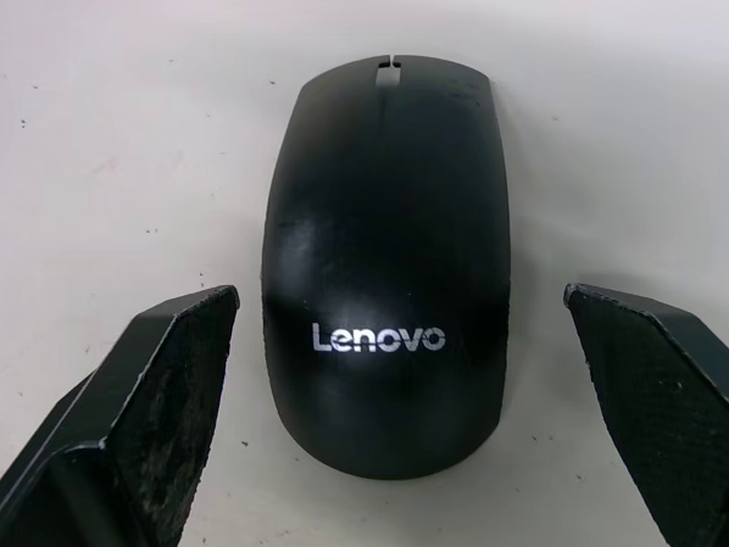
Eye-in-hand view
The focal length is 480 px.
the point at (484, 357) camera range	10 centimeters
relative depth the point at (402, 525) wrt the point at (702, 435)	4 centimeters
the point at (377, 100) vs the mouse cover @ (388, 262) closest	the mouse cover @ (388, 262)
measured distance the point at (402, 525) to the mouse cover @ (388, 262)	6 centimeters
Distance (the point at (512, 235), the point at (377, 100))	5 centimeters
farther from lens, the point at (512, 235) or the point at (463, 284)	the point at (512, 235)
3D dist the point at (593, 381) to the point at (702, 435)	3 centimeters
range to the point at (593, 381)	9 centimeters
